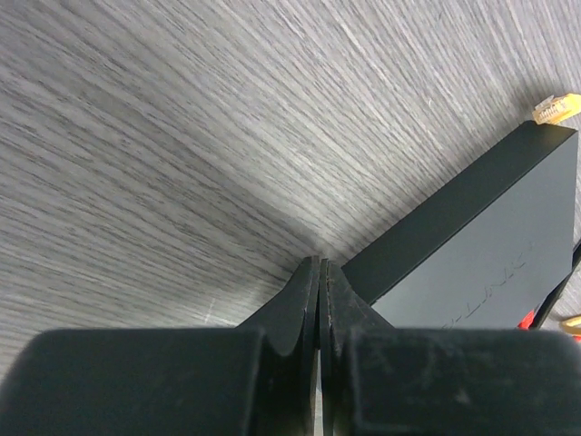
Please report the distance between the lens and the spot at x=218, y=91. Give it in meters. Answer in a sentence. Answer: I'd estimate 0.112 meters.
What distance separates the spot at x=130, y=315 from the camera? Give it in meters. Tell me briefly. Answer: About 0.126 meters.
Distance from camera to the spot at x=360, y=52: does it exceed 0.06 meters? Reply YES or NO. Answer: YES
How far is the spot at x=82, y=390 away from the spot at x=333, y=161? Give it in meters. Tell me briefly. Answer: roughly 0.117 meters
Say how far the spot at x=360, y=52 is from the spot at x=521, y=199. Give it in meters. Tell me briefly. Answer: Roughly 0.093 meters in a straight line.
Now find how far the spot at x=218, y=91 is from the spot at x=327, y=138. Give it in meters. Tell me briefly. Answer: About 0.041 meters, straight-line.
